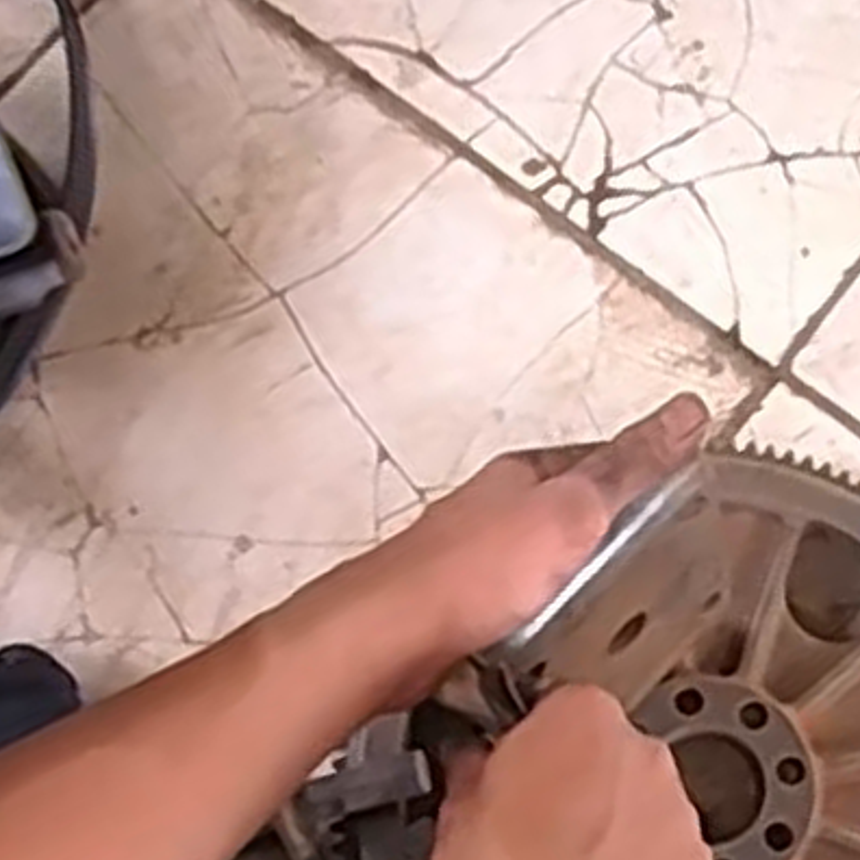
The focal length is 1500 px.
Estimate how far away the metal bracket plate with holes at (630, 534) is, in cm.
54.2
